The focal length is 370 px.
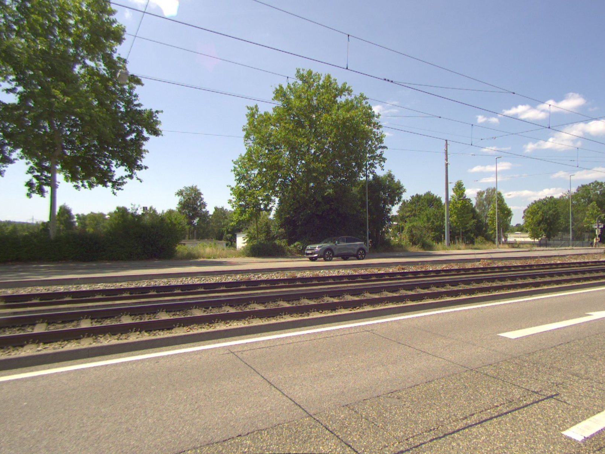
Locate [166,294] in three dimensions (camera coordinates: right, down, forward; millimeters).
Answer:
(-3233, 1530, 8800)

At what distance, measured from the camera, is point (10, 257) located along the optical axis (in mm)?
19772

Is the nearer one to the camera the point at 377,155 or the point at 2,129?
the point at 2,129

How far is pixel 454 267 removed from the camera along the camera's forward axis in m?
17.1

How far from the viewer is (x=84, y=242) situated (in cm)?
2160

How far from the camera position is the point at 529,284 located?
11.3 meters

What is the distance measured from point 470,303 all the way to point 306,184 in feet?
84.3

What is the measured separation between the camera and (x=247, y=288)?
946 centimetres

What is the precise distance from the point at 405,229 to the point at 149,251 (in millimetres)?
26632

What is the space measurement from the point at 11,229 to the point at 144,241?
728 centimetres

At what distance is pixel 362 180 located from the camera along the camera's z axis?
119ft

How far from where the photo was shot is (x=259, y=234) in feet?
114

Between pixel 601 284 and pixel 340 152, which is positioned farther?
pixel 340 152

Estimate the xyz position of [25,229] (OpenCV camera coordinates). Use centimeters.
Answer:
(-1575, 12, 2098)

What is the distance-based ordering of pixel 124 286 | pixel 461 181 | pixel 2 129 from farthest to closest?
pixel 461 181 > pixel 2 129 > pixel 124 286

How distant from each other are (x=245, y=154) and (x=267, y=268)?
16.7 m

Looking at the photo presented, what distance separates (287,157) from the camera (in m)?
31.2

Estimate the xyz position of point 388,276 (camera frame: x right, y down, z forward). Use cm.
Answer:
(298, 165, 1291)

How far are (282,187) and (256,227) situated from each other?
318 inches

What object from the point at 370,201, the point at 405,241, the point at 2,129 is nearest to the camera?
the point at 2,129

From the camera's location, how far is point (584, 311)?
23.1ft

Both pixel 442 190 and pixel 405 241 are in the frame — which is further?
pixel 442 190

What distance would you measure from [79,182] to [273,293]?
77.4 ft
